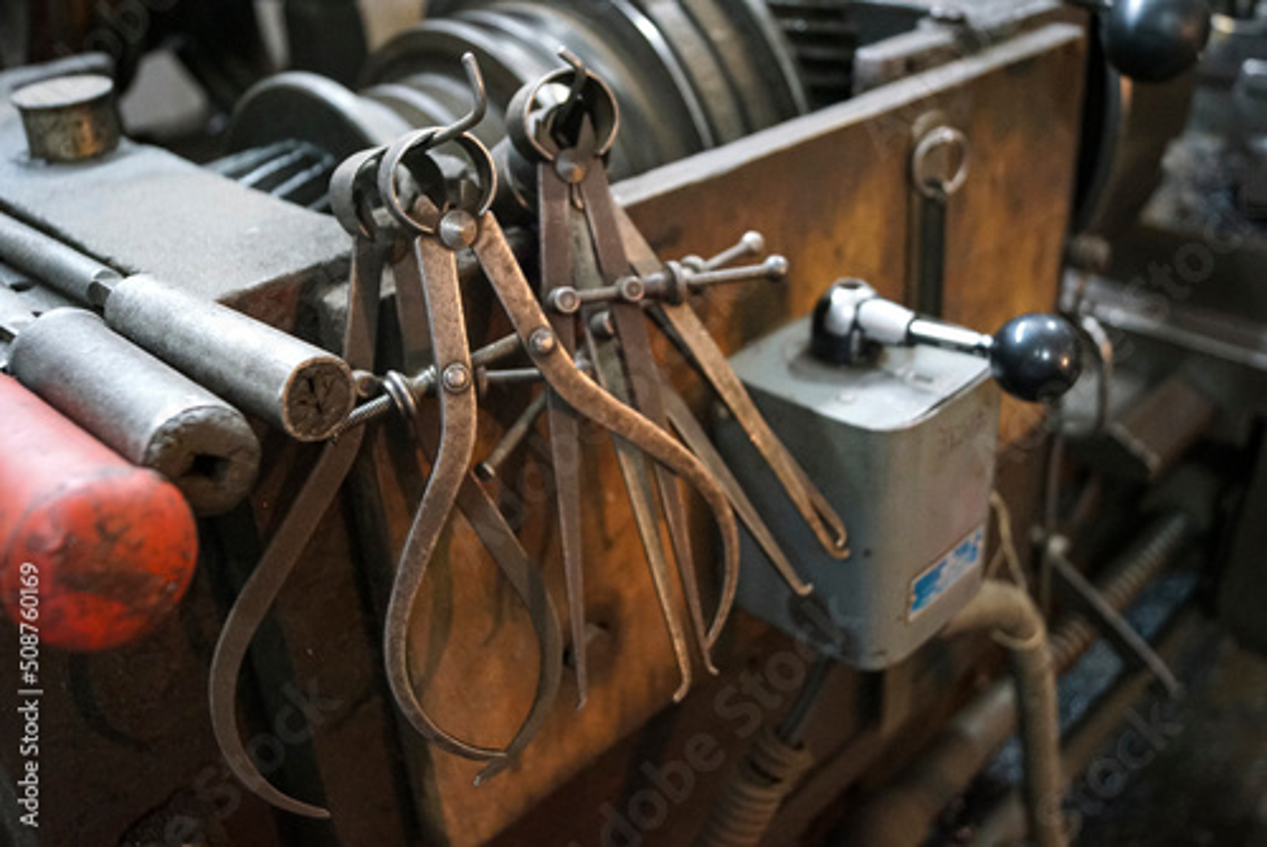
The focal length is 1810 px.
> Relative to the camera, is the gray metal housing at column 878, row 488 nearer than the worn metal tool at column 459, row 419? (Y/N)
N
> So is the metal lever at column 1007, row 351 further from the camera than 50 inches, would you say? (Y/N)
N
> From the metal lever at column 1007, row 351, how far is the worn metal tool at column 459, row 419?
around 7.2 inches
